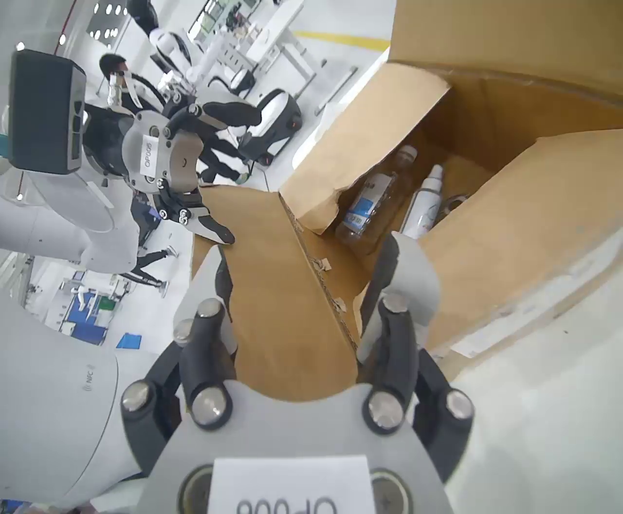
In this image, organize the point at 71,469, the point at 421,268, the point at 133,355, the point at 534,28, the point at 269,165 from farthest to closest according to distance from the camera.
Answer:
the point at 269,165, the point at 133,355, the point at 71,469, the point at 534,28, the point at 421,268

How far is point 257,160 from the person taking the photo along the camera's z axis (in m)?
2.415

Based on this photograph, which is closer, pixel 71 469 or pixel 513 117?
pixel 513 117

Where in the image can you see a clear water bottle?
(369, 203)

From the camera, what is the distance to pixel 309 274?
249 millimetres

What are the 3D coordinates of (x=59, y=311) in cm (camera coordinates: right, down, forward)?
(-434.7, 113.3, 390.5)

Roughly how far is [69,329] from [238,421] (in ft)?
18.905

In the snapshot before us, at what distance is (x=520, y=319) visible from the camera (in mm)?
167

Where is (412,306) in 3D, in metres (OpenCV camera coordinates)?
(0.041, 0.022, 0.087)

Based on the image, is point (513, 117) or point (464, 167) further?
point (464, 167)

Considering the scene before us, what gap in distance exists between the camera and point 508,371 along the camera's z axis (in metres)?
0.219

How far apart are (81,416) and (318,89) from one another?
8.739 feet

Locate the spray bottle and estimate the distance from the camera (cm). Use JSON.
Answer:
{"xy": [423, 200], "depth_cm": 32.0}

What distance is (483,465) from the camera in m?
0.203

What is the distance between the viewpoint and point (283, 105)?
2.003 metres

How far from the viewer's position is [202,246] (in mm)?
221

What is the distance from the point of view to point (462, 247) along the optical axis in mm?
175

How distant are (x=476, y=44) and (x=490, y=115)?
69mm

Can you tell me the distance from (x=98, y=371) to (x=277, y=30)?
2232mm
